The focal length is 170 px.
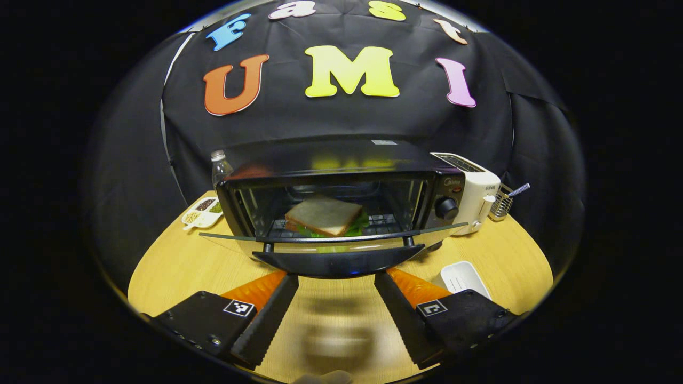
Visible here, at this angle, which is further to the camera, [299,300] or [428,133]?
[428,133]

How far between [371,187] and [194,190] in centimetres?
77.4

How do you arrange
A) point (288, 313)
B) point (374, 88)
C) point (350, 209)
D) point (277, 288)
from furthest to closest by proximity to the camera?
point (374, 88) → point (350, 209) → point (288, 313) → point (277, 288)

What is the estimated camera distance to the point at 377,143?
0.295 metres

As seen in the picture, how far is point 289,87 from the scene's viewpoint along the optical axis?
0.454 meters

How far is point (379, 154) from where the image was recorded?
0.226m

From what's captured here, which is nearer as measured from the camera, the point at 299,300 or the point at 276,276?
the point at 276,276

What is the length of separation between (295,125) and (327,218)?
16.45 inches

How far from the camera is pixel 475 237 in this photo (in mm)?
282

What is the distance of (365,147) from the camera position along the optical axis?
0.265 m

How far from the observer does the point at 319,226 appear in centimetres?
24.2

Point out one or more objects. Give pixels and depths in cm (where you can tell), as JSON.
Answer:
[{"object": "wooden table", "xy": [175, 266]}, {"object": "small wire basket", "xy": [501, 205]}, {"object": "water bottle", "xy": [220, 166]}, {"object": "handle", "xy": [338, 262], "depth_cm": 11.3}, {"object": "white toaster", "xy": [475, 197], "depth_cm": 23.6}, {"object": "black electric oven", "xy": [341, 181], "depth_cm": 17.2}]

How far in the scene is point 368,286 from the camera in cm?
22.2

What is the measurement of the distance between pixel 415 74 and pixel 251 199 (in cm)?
70.0

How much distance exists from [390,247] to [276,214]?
249mm

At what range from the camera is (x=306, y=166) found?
191 millimetres

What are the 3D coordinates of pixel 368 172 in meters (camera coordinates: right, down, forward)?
(0.029, -0.027, 0.169)

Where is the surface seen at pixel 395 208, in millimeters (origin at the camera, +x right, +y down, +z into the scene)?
(98, 25, 288)
